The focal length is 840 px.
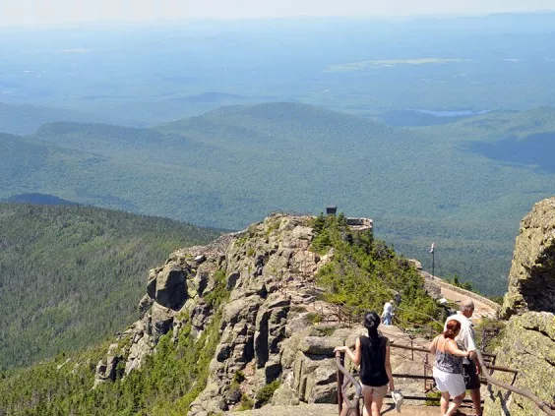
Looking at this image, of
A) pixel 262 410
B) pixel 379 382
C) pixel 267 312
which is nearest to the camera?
pixel 379 382

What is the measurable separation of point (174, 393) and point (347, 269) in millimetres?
11186

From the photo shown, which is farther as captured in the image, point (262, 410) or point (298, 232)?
point (298, 232)

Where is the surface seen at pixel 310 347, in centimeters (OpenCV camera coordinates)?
(102, 431, 2602)

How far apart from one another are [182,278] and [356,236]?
15.2 metres

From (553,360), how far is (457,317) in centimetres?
231

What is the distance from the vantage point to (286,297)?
34559 mm

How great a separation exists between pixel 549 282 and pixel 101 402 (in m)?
41.3

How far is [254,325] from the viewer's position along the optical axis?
36330mm

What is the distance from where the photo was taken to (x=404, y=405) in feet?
61.0

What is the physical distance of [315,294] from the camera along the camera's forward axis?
114 ft

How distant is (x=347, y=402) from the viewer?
1365 centimetres

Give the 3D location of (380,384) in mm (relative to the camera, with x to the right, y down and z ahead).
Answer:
(1831, 3138, 15017)

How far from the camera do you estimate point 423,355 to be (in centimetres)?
2400

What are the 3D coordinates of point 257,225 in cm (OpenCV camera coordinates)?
(-132, 117, 5553)

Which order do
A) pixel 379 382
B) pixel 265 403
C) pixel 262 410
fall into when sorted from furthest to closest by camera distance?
pixel 265 403 → pixel 262 410 → pixel 379 382

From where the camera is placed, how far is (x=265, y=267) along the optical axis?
42827 millimetres

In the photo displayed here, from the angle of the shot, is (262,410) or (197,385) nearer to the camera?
(262,410)

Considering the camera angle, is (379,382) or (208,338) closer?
(379,382)

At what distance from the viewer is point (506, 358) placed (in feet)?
49.1

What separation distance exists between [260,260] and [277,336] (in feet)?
44.3

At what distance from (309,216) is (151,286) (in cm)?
1558

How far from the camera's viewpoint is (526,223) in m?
18.9
